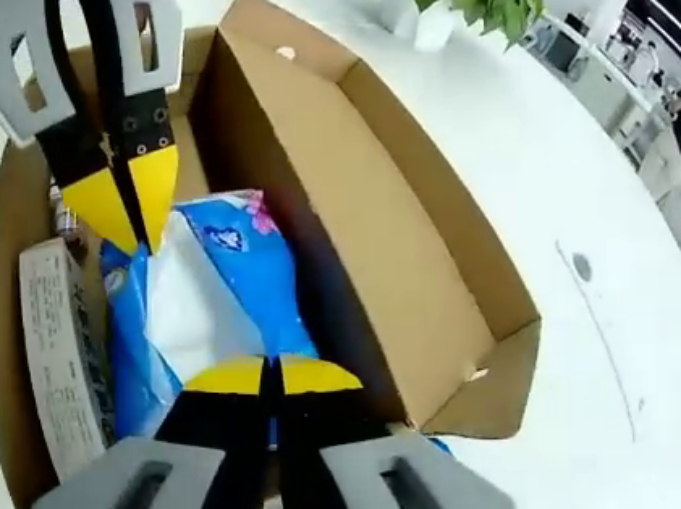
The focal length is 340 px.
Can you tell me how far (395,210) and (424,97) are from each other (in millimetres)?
258

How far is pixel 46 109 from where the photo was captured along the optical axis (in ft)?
0.22

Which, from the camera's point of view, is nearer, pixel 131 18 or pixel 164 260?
pixel 131 18

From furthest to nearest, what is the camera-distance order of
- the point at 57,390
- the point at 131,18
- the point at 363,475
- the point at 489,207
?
the point at 489,207 → the point at 57,390 → the point at 131,18 → the point at 363,475

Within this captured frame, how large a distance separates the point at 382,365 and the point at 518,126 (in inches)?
18.67

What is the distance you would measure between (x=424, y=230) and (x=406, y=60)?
0.34 m

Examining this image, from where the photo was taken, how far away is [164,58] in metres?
0.09

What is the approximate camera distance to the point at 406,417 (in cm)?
11.8

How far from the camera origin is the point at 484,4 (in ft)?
1.22

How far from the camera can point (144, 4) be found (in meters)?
0.08

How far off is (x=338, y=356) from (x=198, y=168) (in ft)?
0.61

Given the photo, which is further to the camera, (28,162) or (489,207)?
(489,207)

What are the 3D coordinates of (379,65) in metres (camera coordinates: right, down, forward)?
(0.063, -0.254, 0.415)

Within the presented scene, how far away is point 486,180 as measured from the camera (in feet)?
1.15

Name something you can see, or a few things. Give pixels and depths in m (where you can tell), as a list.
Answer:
- white table (592, 196)
- shoe box (400, 228): 0.211 m
- soft pack (196, 301): 0.131 m

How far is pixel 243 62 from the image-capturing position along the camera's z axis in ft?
0.64

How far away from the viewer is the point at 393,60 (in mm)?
437

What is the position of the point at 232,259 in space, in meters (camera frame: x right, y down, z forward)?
(-0.046, 0.003, 0.141)
